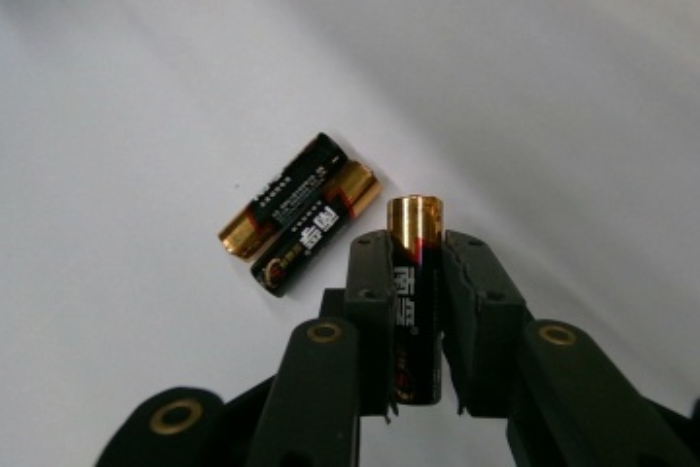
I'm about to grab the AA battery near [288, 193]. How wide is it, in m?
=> About 0.014 metres.
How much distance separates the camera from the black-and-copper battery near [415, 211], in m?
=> It's roughly 0.096 metres from the lens.
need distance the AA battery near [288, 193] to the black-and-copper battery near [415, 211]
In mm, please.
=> That's roughly 56 millimetres.
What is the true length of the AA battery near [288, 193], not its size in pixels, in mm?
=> It measures roughly 49 millimetres.
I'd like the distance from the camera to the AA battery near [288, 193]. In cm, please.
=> 13.7 centimetres.
